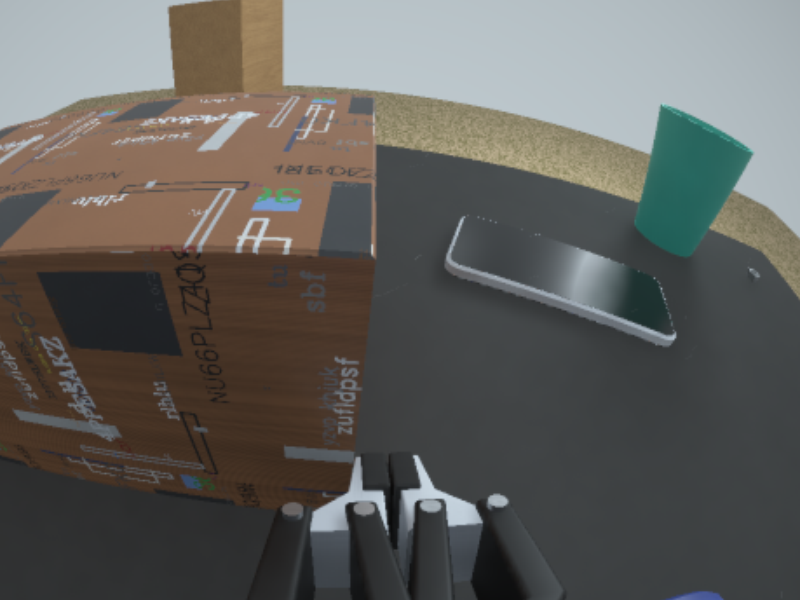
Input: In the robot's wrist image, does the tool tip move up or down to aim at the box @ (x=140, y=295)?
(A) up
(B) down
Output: A
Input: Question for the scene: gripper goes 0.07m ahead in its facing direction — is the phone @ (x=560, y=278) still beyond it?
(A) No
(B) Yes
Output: B
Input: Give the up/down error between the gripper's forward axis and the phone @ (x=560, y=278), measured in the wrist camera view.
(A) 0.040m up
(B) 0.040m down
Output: A
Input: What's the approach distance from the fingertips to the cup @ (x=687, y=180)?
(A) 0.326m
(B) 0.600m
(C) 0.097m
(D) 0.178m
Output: D
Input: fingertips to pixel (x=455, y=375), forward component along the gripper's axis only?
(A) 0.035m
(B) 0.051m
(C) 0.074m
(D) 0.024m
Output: C
